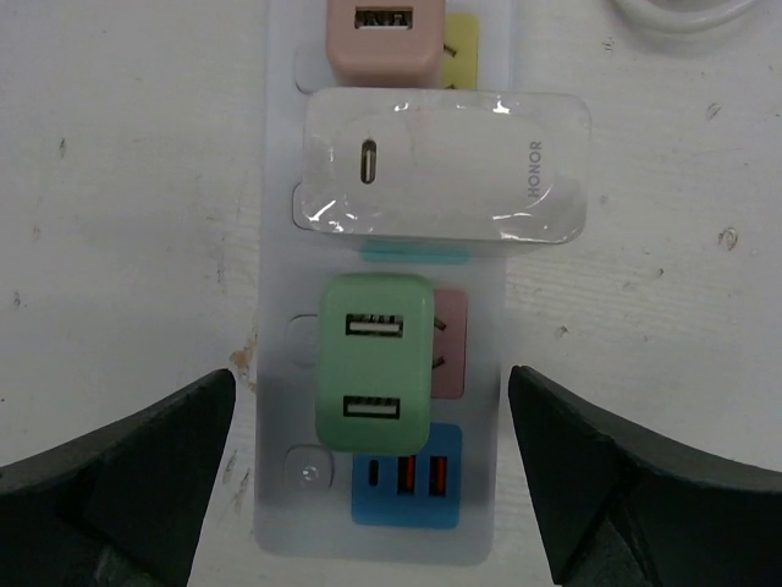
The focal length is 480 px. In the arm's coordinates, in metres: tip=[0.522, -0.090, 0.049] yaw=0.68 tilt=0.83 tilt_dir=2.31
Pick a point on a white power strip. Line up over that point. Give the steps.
White power strip: pixel (282, 185)
Spot straight below the gripper: (372, 376)
Gap right in the picture ≈ -0.029 m
Gap up in the picture ≈ 0.061 m
Picture right, in the arm's axes = (cos(yaw), sin(yaw)) = (cos(0.68), sin(0.68)) = (0.778, 0.629)
Picture up, in the arm's axes = (-sin(yaw), cos(yaw)) = (-0.629, 0.778)
Move = gap right × picture right + gap up × picture up = -0.029 × (0.778, 0.629) + 0.061 × (-0.629, 0.778) = (-0.061, 0.029) m
Goal = tip + move = (0.522, -0.090) + (-0.061, 0.029) = (0.461, -0.061) m
Length of the move = √((-0.061)² + 0.029²) = 0.068 m
Lined up before the move (within 0.02 m)? 0.068 ≥ 0.02, so no
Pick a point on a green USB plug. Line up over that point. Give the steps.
Green USB plug: pixel (375, 361)
Spot straight below the gripper: (372, 376)
Gap right in the picture ≈ 0.006 m
Gap up in the picture ≈ 0.011 m
Picture right, in the arm's axes = (cos(yaw), sin(yaw)) = (cos(0.68), sin(0.68)) = (0.778, 0.629)
Picture up, in the arm's axes = (-sin(yaw), cos(yaw)) = (-0.629, 0.778)
Move = gap right × picture right + gap up × picture up = 0.006 × (0.778, 0.629) + 0.011 × (-0.629, 0.778) = (-0.002, 0.012) m
Goal = tip + move = (0.522, -0.090) + (-0.002, 0.012) = (0.520, -0.078) m
Length of the move = √((-0.002)² + 0.012²) = 0.012 m
Lined up before the move (within 0.02 m)? 0.012 < 0.02, so yes
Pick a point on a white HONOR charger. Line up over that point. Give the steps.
White HONOR charger: pixel (440, 165)
Spot straight below the gripper: (372, 376)
Gap right in the picture ≈ 0.019 m
Gap up in the picture ≈ 0.051 m
Picture right, in the arm's axes = (cos(yaw), sin(yaw)) = (cos(0.68), sin(0.68)) = (0.778, 0.629)
Picture up, in the arm's axes = (-sin(yaw), cos(yaw)) = (-0.629, 0.778)
Move = gap right × picture right + gap up × picture up = 0.019 × (0.778, 0.629) + 0.051 × (-0.629, 0.778) = (-0.017, 0.052) m
Goal = tip + move = (0.522, -0.090) + (-0.017, 0.052) = (0.505, -0.038) m
Length of the move = √((-0.017)² + 0.052²) = 0.055 m
Lined up before the move (within 0.02 m)? 0.055 ≥ 0.02, so no
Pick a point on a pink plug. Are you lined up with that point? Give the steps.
Pink plug: pixel (378, 37)
Spot straight below the gripper: (372, 376)
Gap right in the picture ≈ 0.006 m
Gap up in the picture ≈ 0.082 m
Picture right, in the arm's axes = (cos(yaw), sin(yaw)) = (cos(0.68), sin(0.68)) = (0.778, 0.629)
Picture up, in the arm's axes = (-sin(yaw), cos(yaw)) = (-0.629, 0.778)
Move = gap right × picture right + gap up × picture up = 0.006 × (0.778, 0.629) + 0.082 × (-0.629, 0.778) = (-0.047, 0.068) m
Goal = tip + move = (0.522, -0.090) + (-0.047, 0.068) = (0.475, -0.022) m
Length of the move = √((-0.047)² + 0.068²) = 0.083 m
Lined up (within 0.02 m)? 0.083 ≥ 0.02, so no
